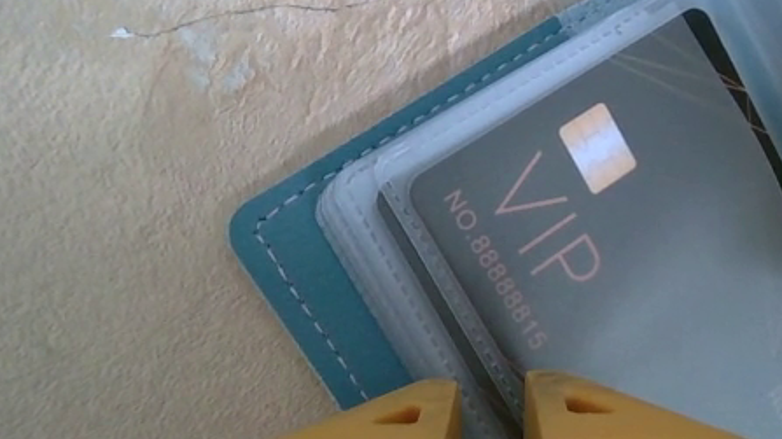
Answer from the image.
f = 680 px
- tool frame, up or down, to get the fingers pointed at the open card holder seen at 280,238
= up
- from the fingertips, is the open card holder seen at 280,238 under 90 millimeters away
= yes
